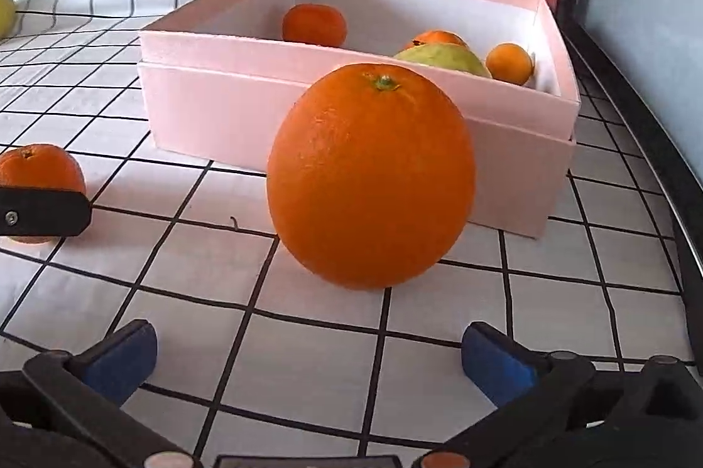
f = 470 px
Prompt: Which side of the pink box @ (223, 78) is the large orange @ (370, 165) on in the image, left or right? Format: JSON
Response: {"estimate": "right"}

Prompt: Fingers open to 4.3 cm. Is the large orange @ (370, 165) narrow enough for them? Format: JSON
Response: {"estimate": false}

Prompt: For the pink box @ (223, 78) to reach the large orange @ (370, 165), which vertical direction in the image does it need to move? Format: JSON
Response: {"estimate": "down"}

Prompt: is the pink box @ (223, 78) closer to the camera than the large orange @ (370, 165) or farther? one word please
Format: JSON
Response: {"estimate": "farther"}

